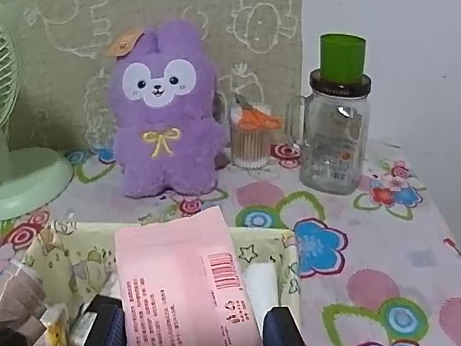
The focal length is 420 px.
[request] Suppose a bug flipped the camera feed horizontally. Would the green lid @ 341,50 then show up to the right or left of the purple plush toy @ 169,138?
[reply] left
[request] Is pulling the purple plush toy @ 169,138 to the left in the photo a way to move it away from the green lid @ 341,50?
[reply] yes
[request] From one position equally far from both, which of the purple plush toy @ 169,138 or the green lid @ 341,50 would only fit entirely in the frame at a wider zoom?
[reply] the purple plush toy
[request] At the same range, which of the purple plush toy @ 169,138 or the green lid @ 341,50 would return more points to a depth camera?
[reply] the purple plush toy
